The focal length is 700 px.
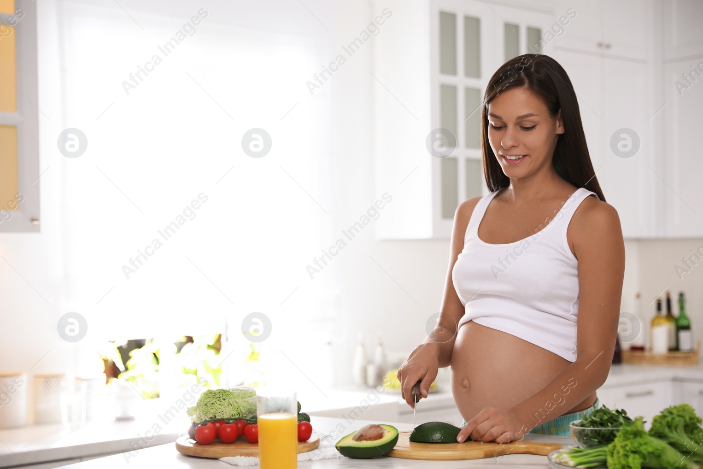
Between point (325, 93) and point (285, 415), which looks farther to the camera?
point (325, 93)

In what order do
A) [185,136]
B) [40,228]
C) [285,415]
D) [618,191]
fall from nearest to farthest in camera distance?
[285,415] < [40,228] < [185,136] < [618,191]

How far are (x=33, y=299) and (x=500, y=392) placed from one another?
68.8 inches

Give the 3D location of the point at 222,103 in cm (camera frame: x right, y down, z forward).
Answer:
(-53, -53, 286)

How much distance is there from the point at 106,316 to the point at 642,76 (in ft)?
9.64

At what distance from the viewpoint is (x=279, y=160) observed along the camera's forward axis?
3.00m

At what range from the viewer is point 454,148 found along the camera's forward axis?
3059mm

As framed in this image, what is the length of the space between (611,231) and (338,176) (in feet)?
6.31

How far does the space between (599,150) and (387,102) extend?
116cm

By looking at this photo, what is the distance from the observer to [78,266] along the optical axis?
2526 mm

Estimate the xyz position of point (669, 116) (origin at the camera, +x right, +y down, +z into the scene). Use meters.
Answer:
(1.67, -0.62, 3.69)

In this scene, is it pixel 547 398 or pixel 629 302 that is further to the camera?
pixel 629 302

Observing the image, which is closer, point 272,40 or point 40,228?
point 40,228

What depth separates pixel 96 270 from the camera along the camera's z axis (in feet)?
8.37

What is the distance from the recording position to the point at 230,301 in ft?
9.27

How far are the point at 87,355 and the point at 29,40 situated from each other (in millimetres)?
1103

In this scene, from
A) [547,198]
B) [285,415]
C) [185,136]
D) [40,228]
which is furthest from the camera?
[185,136]

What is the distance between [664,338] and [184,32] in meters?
2.75

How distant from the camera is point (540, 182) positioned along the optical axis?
5.05ft

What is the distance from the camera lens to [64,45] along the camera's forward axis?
2.53 meters

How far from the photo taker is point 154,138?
269 cm

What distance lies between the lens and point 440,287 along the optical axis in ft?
11.3

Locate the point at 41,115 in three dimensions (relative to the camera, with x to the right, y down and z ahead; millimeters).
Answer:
(-1101, -422, 2491)
